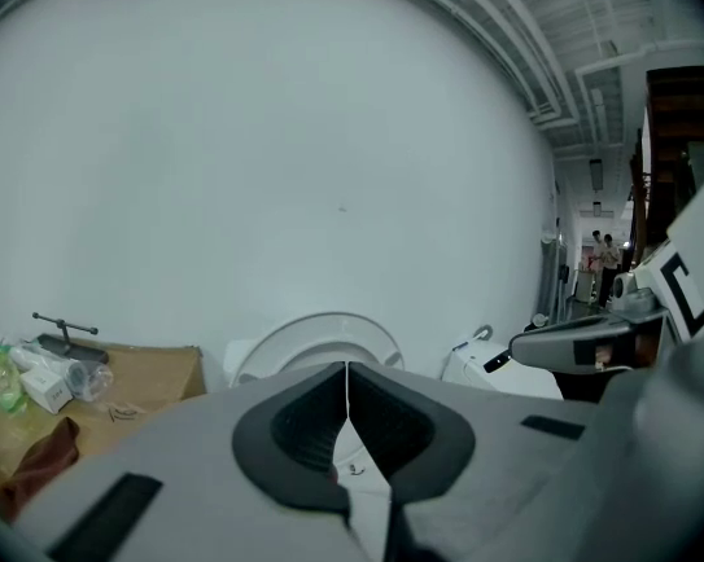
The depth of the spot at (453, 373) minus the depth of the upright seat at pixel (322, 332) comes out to 0.47 m.
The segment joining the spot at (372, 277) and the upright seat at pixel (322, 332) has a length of 0.33 m.
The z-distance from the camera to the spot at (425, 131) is 0.63 m.
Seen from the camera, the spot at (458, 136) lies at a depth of 0.71 m.
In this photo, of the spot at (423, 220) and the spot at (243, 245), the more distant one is the spot at (423, 220).
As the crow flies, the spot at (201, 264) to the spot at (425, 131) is 0.89 m.
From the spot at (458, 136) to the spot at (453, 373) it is 1.09 m.
